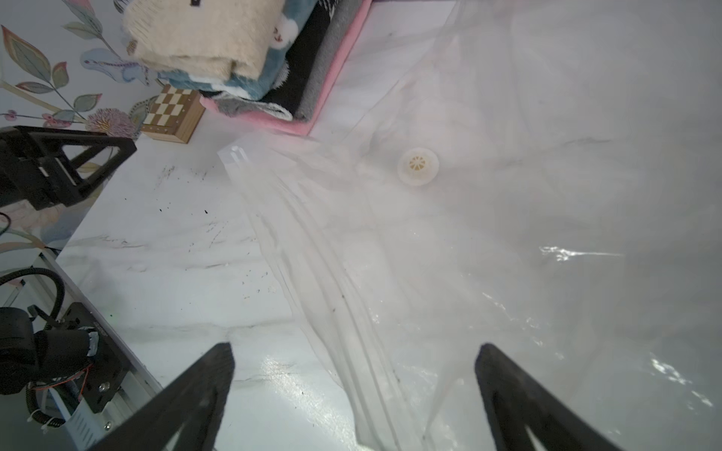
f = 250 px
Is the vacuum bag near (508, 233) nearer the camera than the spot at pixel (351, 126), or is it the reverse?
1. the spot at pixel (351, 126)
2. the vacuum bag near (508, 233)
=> 2
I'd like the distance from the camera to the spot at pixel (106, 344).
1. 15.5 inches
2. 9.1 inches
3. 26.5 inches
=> 1
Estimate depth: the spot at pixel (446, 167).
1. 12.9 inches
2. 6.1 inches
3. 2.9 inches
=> 1
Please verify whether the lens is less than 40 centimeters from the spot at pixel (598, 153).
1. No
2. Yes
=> 2
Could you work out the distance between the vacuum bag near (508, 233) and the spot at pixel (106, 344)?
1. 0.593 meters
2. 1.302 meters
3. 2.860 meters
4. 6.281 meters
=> 1
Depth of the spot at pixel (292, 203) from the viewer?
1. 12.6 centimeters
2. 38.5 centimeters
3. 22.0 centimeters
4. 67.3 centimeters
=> 2
